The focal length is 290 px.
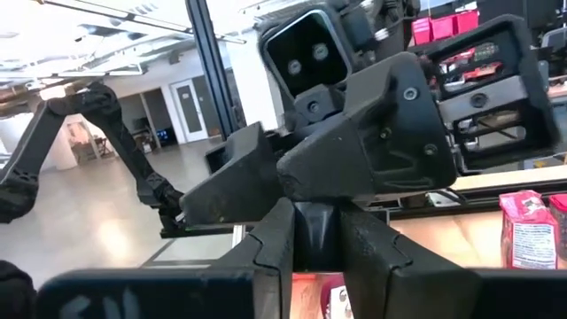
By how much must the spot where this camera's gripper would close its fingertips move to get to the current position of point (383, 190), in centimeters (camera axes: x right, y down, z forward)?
(2.9, -0.6, 0.6)

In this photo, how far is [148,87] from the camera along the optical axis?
519.1 cm

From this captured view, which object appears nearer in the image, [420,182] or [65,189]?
[420,182]

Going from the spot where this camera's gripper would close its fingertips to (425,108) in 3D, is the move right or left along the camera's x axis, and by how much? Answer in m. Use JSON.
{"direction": "right", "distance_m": 0.047}

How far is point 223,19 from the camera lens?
476.8 centimetres

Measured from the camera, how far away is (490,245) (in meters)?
0.470

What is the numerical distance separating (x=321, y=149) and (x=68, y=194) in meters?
6.417

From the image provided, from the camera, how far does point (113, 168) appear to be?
5454 millimetres

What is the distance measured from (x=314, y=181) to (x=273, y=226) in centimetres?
3.3

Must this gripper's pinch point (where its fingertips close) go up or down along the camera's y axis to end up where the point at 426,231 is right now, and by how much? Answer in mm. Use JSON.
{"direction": "down", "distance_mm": 117}

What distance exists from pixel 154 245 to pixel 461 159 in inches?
121.18

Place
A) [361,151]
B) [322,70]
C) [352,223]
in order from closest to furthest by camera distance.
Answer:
[352,223] → [361,151] → [322,70]

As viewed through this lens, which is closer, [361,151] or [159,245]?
[361,151]

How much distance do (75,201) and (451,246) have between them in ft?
18.805

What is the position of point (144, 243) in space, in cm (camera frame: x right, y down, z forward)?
(-141.9, 83.5, 287.4)

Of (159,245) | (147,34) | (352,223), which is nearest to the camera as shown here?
(352,223)

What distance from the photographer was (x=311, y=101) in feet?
0.535

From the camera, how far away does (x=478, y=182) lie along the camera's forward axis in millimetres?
651

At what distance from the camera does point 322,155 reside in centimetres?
11.0

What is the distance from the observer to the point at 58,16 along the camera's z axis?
369.4cm

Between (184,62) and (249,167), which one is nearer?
(249,167)

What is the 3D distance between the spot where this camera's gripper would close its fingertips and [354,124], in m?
0.038

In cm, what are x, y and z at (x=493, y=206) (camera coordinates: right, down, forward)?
(40.8, 9.1, 55.5)

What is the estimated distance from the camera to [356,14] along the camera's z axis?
0.566ft

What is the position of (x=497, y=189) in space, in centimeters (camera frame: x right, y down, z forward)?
(45.3, 6.1, 60.3)

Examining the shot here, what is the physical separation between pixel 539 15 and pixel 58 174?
8082mm
